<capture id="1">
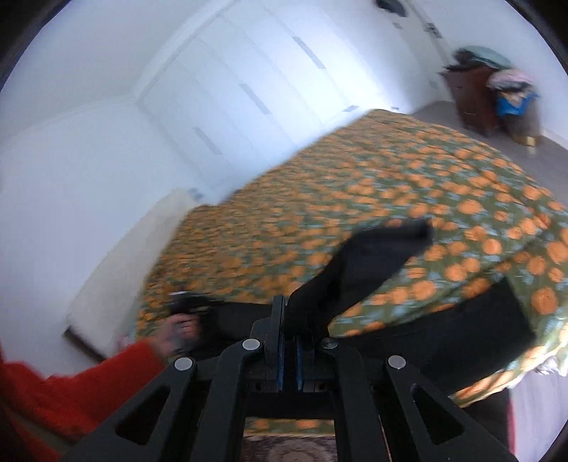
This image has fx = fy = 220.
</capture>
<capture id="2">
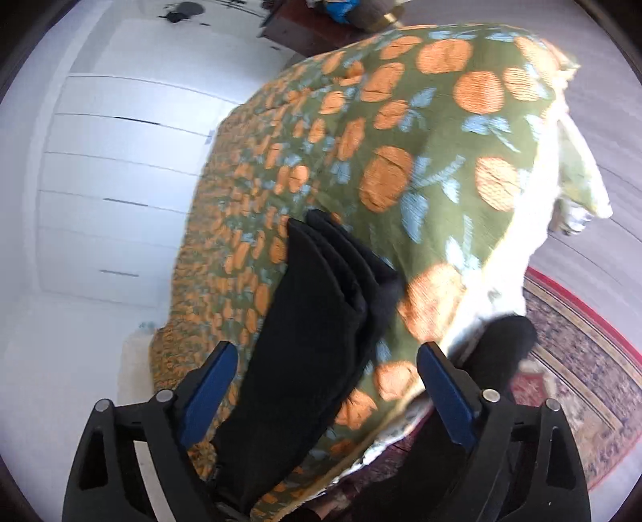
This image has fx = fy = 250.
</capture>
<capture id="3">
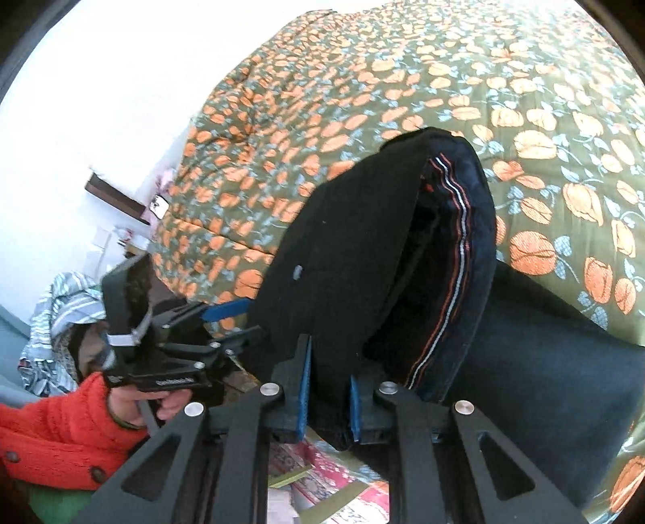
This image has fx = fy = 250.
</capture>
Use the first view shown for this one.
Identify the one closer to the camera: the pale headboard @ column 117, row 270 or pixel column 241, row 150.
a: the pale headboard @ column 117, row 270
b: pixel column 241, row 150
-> a
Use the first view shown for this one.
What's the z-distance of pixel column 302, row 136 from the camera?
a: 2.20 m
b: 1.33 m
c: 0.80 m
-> a
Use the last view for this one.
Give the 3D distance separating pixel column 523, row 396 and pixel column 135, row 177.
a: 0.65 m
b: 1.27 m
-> b
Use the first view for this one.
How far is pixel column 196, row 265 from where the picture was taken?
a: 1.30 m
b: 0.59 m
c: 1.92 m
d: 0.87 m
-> a
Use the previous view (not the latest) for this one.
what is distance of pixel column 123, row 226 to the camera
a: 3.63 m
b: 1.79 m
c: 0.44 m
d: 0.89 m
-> b
